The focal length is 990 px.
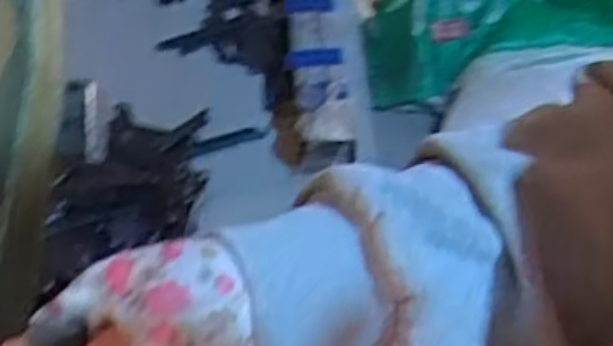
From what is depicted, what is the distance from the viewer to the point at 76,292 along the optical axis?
0.366 m

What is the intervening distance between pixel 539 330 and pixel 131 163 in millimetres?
231

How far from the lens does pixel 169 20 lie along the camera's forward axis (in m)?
0.628

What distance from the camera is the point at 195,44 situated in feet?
2.012

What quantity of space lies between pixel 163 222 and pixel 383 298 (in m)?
0.163

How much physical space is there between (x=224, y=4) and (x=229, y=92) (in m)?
0.095

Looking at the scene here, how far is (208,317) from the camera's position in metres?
0.335

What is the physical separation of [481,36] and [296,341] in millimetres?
1569

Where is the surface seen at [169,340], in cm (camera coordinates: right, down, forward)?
(-4.5, 5.5, 32.9)

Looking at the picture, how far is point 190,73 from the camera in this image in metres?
0.586

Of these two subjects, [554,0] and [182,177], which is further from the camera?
[554,0]

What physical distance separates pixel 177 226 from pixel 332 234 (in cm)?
13.7

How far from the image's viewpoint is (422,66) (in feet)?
6.069

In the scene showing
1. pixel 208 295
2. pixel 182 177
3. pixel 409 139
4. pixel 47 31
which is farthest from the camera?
pixel 409 139

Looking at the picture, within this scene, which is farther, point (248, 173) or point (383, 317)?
point (248, 173)

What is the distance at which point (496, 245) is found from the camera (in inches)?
15.30

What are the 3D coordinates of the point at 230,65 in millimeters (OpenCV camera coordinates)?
(-46, -65, 592)

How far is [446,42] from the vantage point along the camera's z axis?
73.38 inches

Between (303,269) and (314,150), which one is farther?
(314,150)

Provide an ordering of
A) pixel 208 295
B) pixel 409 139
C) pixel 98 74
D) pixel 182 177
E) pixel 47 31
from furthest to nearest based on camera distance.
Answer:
pixel 409 139 > pixel 98 74 > pixel 182 177 > pixel 208 295 > pixel 47 31

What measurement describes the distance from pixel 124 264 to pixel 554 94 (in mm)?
1586

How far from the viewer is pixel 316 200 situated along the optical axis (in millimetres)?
390

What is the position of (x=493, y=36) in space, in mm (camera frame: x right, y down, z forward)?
(350, -257, 1856)
